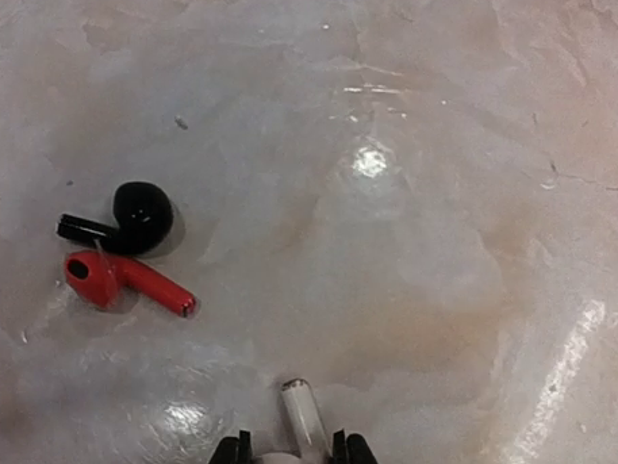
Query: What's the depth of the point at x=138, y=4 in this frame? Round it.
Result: It's roughly 6 inches from the lens.
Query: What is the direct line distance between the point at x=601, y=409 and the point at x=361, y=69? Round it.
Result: About 5 inches apart.
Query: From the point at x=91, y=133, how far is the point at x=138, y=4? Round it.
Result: About 2 inches.
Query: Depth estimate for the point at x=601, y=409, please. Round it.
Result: Somewhere near 4 inches.
